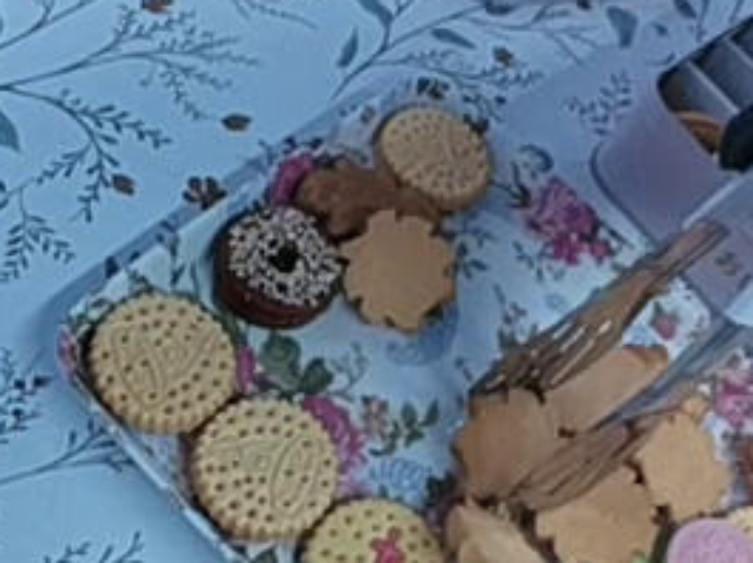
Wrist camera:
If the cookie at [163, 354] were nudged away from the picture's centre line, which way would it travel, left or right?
left

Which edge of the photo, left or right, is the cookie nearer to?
left

